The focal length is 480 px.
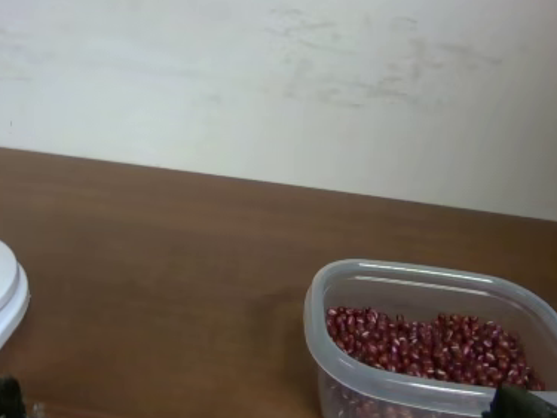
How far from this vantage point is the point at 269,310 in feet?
1.303

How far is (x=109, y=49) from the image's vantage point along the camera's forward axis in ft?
1.864

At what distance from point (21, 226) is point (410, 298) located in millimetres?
367

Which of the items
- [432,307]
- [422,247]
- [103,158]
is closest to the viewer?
[432,307]

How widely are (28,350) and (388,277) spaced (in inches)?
9.99

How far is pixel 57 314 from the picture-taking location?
0.357 metres

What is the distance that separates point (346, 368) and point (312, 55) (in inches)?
16.04

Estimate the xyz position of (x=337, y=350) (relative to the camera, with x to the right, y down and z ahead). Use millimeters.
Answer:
(32, 75, 256)

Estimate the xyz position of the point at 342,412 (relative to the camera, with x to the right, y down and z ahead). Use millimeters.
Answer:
(37, 119, 279)

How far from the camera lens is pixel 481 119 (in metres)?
0.588

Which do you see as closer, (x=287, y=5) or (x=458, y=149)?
(x=287, y=5)

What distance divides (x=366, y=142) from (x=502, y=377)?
360mm

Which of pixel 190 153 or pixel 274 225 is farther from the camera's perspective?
pixel 190 153

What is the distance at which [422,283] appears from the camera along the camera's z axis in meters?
0.338

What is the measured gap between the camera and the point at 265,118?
597mm

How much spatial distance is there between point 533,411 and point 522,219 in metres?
0.614

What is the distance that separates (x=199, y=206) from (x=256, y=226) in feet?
0.243

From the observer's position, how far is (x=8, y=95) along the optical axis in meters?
0.597

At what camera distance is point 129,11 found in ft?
1.800

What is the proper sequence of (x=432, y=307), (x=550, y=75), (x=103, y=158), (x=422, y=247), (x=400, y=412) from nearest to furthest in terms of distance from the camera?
(x=400, y=412) < (x=432, y=307) < (x=422, y=247) < (x=550, y=75) < (x=103, y=158)

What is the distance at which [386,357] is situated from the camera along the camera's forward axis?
29.6cm

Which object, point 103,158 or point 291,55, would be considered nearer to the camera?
point 291,55

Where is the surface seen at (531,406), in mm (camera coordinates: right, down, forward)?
(43, 34, 82)
